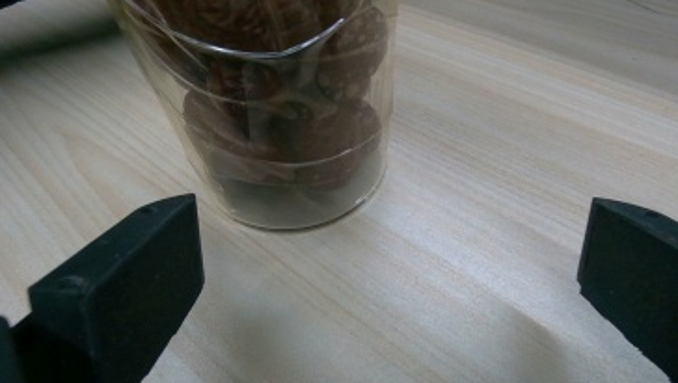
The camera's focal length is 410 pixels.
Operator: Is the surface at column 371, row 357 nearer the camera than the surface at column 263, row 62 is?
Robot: no
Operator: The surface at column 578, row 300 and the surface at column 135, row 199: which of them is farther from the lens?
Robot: the surface at column 135, row 199
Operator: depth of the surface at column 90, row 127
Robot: around 163 mm
